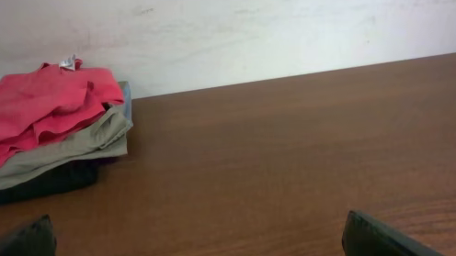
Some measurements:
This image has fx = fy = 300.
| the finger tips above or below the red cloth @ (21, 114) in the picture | Below |
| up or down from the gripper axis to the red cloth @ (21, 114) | Down |
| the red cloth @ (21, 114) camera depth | 38.2 centimetres |
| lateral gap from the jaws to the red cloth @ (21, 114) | Left: 23.1 centimetres |
